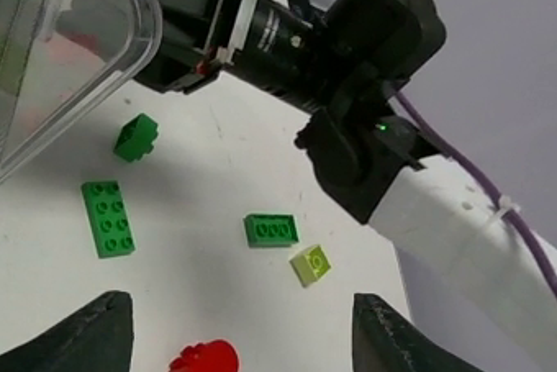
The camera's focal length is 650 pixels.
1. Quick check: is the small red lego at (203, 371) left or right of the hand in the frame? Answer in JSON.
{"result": "left"}
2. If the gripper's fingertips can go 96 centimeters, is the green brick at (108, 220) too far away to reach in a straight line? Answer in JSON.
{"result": false}
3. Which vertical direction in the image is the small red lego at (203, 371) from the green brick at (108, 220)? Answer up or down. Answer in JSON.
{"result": "down"}
